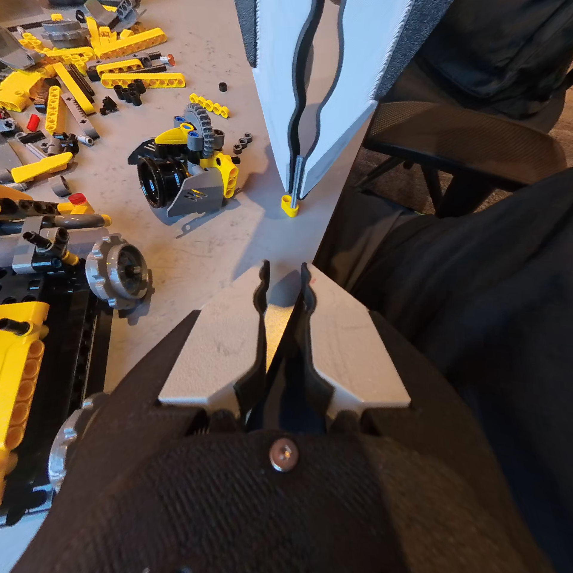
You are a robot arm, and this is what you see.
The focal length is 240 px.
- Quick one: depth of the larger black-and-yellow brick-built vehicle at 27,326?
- 3.9 in
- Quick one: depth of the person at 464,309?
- 4.9 in
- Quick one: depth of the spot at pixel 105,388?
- 5.1 in
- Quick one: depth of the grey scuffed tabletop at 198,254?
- 6.4 in
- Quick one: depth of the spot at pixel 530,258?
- 4.7 in
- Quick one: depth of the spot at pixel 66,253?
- 4.9 in
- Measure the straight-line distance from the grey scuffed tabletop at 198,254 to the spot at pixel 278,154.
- 3.2 in
